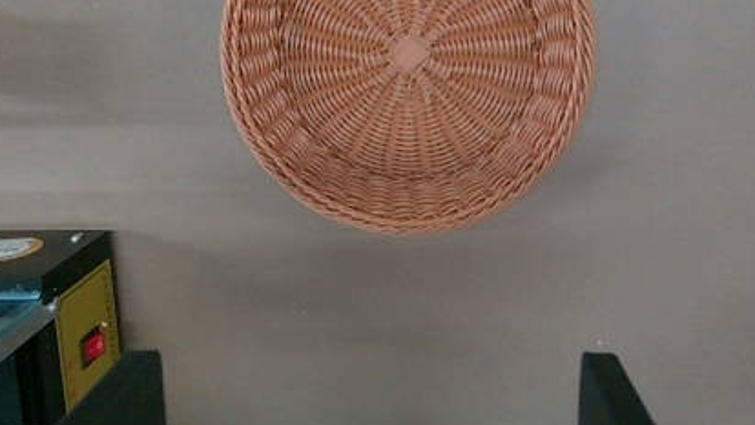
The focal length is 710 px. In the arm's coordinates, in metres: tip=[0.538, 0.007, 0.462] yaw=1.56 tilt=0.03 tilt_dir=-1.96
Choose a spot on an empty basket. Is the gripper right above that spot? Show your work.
Empty basket: at (409, 46)
Going straight down, the gripper lands at: (429, 118)
Offset right in the picture: about -0.016 m
Offset up in the picture: about 0.061 m
Picture right, in the arm's axes = (cos(yaw), sin(yaw)) = (cos(1.56), sin(1.56)) = (0.011, 1.000)
Picture up, in the arm's axes = (-sin(yaw), cos(yaw)) = (-1.000, 0.011)
Move = offset right * picture right + offset up * picture up = -0.016 * (0.011, 1.000) + 0.061 * (-1.000, 0.011) = (-0.061, -0.015) m
Goal = tip + move = (0.538, 0.007) + (-0.061, -0.015) = (0.477, -0.008) m
Distance to move = sqrt((-0.061)^2 + (-0.015)^2) = 0.063 m
Lined up (within 0.02 m)? 0.063 >= 0.02, so no
